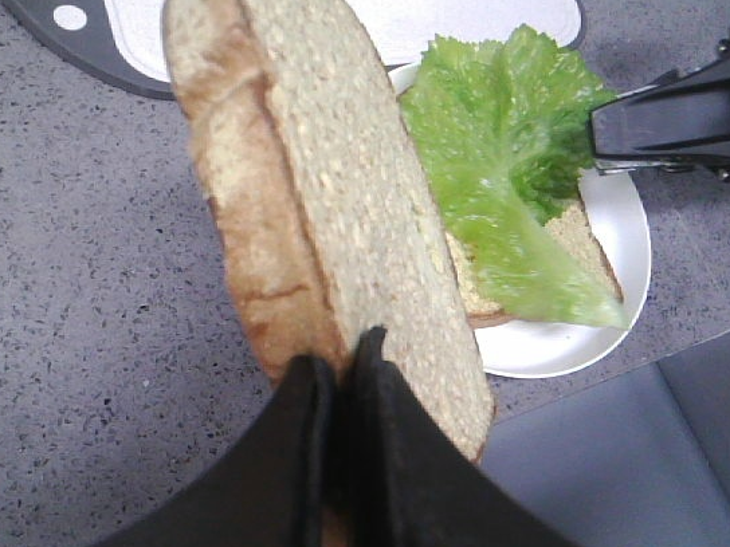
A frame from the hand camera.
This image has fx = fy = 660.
Straight-line distance, the point at (95, 109) to the bread @ (324, 193)?
A. 22.7 centimetres
B. 11.0 centimetres
Answer: A.
Is the point at (208, 132) at less than 5 centimetres from the camera?
A. Yes
B. No
Answer: B.
Of the two, the point at (42, 122) and the bread @ (324, 193), which one is farther back?
A. the point at (42, 122)
B. the bread @ (324, 193)
Answer: A.
How much is the distance from the point at (208, 132) to the point at (42, 122)?
A. 22.1 centimetres
B. 36.4 centimetres
C. 59.9 centimetres
D. 13.5 centimetres
Answer: A.
